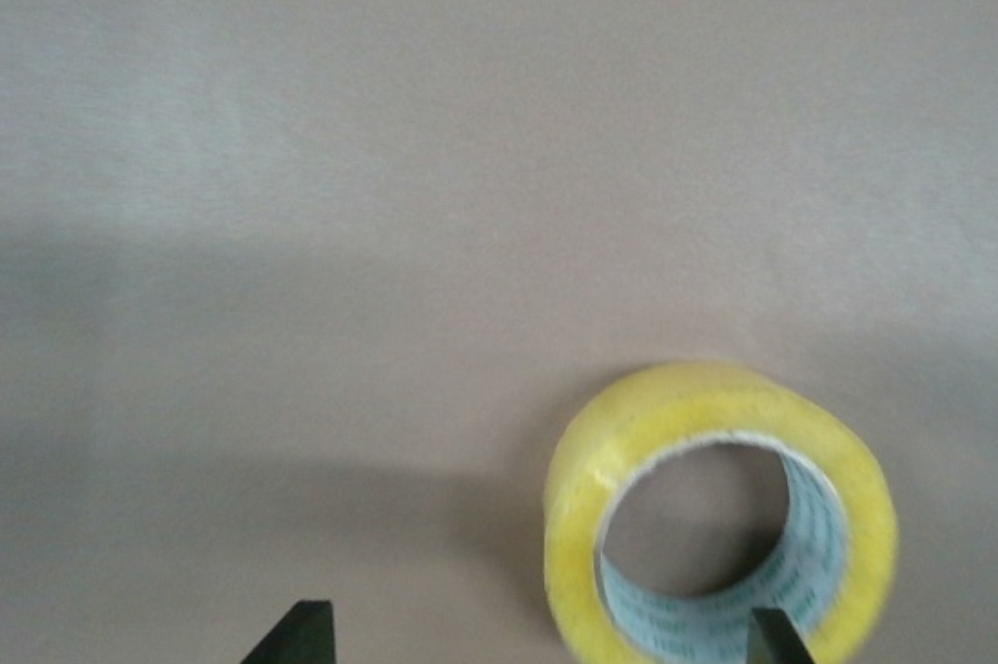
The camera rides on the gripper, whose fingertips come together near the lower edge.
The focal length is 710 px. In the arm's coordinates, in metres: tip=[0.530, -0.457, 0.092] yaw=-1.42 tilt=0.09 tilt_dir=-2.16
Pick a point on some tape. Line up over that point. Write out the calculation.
Tape: pixel (666, 654)
Spot straight below the gripper: (541, 557)
Offset right in the image: about 0.038 m
Offset up in the image: about -0.034 m
Image right, in the arm's axes = (cos(yaw), sin(yaw)) = (cos(-1.42), sin(-1.42)) = (0.150, -0.989)
Image up, in the arm's axes = (-sin(yaw), cos(yaw)) = (0.989, 0.150)
Move = offset right * image right + offset up * image up = 0.038 * (0.150, -0.989) + (-0.034) * (0.989, 0.150) = (-0.028, -0.043) m
New position = tip + move = (0.530, -0.457) + (-0.028, -0.043) = (0.502, -0.500) m
Length of the move = sqrt((-0.028)^2 + (-0.043)^2) = 0.051 m
Lined up before moving (within 0.02 m)? 0.051 >= 0.02, so no
